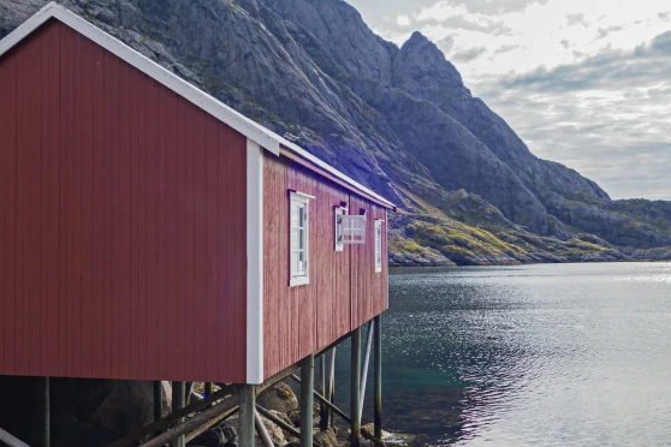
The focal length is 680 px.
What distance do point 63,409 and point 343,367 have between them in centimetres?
2935

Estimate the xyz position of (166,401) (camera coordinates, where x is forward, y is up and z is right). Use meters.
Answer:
(18.74, -4.96, -4.69)

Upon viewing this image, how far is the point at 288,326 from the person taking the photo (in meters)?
12.3

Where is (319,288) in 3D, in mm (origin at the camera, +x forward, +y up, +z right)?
(14761, -1430, -354)

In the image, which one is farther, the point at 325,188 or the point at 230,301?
the point at 325,188

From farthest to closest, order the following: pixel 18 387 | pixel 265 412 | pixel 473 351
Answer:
1. pixel 473 351
2. pixel 265 412
3. pixel 18 387

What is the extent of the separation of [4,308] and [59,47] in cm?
456

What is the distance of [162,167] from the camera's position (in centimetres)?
1106

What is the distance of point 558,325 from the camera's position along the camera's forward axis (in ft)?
214

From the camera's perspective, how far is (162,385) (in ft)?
59.5

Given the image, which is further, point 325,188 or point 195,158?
point 325,188

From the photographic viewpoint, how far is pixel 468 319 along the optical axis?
67.4 meters

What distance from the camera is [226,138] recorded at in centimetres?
1078

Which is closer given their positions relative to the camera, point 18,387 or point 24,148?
point 24,148

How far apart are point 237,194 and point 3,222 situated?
4314 millimetres

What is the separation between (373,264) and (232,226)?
474 inches

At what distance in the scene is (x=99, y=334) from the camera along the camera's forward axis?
1121 cm

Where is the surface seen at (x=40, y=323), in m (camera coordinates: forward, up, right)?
(11.43, -1.70, -5.00)

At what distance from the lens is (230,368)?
10.7m

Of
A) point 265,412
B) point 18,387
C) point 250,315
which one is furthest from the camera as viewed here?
point 265,412

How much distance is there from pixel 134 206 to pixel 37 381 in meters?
5.92

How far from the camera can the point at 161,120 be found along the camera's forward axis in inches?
437

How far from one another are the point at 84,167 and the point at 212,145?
2.32 m
